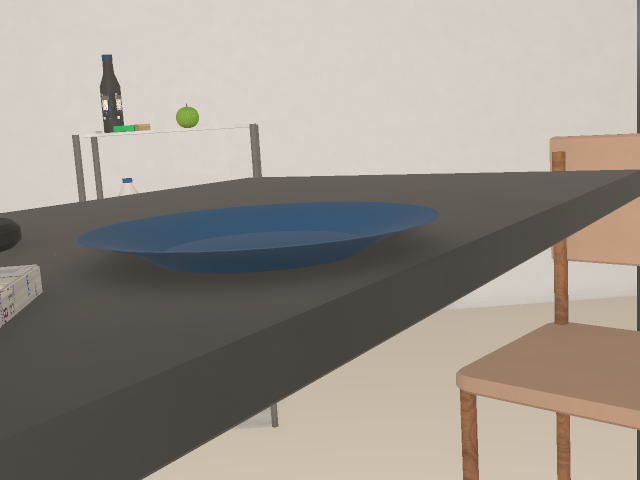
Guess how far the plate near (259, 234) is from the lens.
Roughly 502 millimetres
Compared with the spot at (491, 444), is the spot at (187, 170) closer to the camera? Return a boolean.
False
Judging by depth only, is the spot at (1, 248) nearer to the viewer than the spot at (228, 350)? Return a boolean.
False
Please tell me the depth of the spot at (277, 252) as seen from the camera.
Roughly 361 millimetres
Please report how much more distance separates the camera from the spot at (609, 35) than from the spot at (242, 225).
Roughly 2939 millimetres
